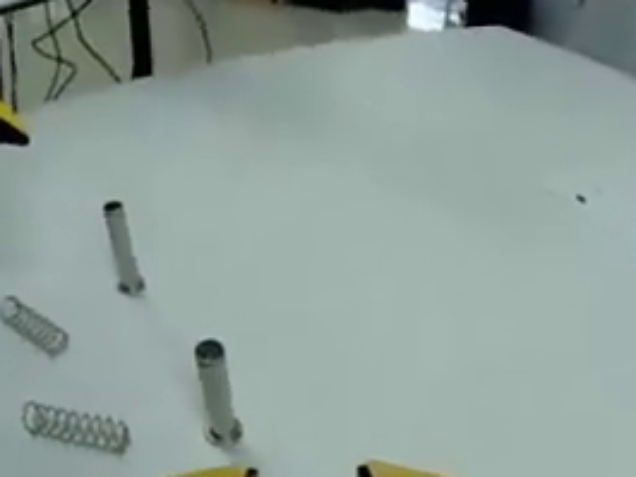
(1) the depth at the surface at (82, 319)? (Unit: inches) Round it.
Solution: Roughly 11 inches from the viewpoint.
(2) is the surface at (277, 5) more distant from the lens than the surface at (183, 216)
Solution: Yes.
(3) Distance of the surface at (447, 15) from the lens? (Unit: inches) Round it.
Solution: That's 179 inches.
(4) Which lies at the greater depth: the surface at (188, 121) or the surface at (214, 248)?
Solution: The surface at (188, 121) is more distant.
(5) Tell me how far into the scene the surface at (445, 389) sits, measured from the camera. (Unit: inches) Round it.
Solution: I'd say 10 inches.
